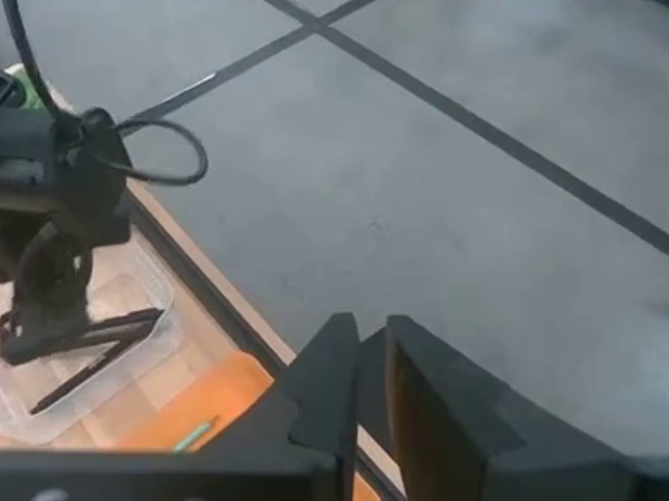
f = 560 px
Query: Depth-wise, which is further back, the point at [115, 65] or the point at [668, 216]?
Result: the point at [115, 65]
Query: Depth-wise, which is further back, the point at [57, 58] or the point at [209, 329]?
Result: the point at [57, 58]
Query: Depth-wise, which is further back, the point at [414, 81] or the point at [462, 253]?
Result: the point at [414, 81]
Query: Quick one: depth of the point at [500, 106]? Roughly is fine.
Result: approx. 2.0 m
